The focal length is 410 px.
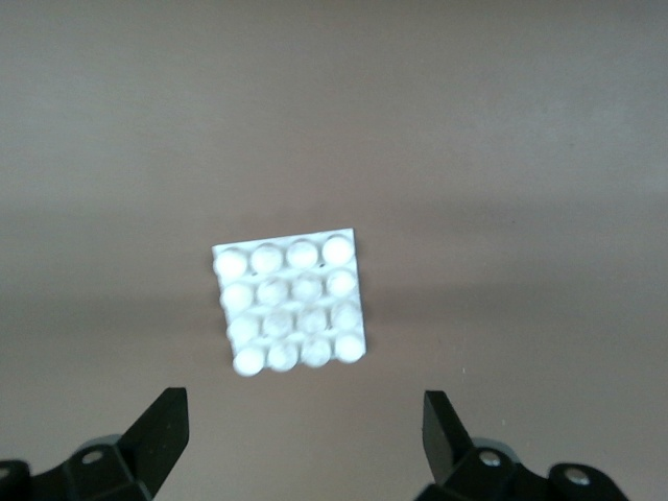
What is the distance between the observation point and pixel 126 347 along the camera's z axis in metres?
0.394

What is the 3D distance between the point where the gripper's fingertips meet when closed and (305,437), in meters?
0.298

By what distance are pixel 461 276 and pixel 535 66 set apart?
20.0 centimetres

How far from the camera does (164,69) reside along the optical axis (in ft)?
1.112

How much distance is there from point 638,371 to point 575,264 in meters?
0.147

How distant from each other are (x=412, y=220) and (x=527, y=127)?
13.3 centimetres

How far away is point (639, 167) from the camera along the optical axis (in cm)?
37.9

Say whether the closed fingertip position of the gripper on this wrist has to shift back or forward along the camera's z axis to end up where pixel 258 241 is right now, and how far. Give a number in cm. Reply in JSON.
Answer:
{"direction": "forward", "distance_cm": 21.3}

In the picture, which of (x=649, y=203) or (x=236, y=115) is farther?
(x=649, y=203)

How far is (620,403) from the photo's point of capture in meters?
0.437

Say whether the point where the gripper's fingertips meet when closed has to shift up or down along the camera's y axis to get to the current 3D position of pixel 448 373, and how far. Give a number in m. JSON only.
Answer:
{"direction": "down", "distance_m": 0.066}

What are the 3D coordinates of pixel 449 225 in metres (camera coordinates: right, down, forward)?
(0.107, -0.025, 0.383)

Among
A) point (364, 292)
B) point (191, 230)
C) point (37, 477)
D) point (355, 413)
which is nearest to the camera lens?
point (37, 477)

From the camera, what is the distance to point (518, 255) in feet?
1.288

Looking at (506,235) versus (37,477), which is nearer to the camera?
(37,477)

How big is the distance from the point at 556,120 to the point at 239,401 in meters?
0.410

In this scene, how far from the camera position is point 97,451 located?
108mm

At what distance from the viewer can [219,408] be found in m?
0.415

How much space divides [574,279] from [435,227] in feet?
0.506

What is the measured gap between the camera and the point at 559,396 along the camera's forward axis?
431mm

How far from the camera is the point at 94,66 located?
33.6cm

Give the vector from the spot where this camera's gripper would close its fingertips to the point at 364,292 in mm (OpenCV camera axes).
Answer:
(38, -20, 232)

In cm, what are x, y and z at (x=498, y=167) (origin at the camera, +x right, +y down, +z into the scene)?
(15.0, -7.8, 37.2)

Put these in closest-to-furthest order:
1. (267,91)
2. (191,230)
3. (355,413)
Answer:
(267,91), (191,230), (355,413)

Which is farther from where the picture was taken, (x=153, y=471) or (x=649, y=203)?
(x=649, y=203)

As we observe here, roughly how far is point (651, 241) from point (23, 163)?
59.2 cm

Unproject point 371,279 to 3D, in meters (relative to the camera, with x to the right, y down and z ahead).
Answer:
(0.033, 0.026, 0.392)
